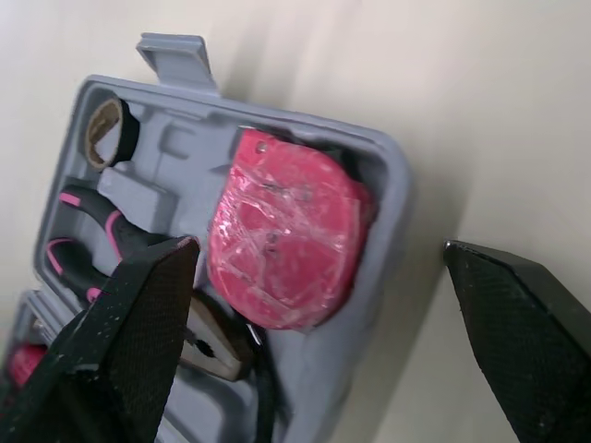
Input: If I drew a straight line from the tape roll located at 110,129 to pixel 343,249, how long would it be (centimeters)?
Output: Roughly 16.0 cm.
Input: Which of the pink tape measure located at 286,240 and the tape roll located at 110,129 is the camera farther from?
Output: That would be the tape roll.
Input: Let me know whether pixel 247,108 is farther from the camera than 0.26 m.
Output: nope
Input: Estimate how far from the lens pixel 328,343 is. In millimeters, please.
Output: Somewhere near 107 mm.
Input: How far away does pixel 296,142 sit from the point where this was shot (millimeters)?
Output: I'd say 115 mm.
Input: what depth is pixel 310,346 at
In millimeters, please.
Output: Close to 113 mm.
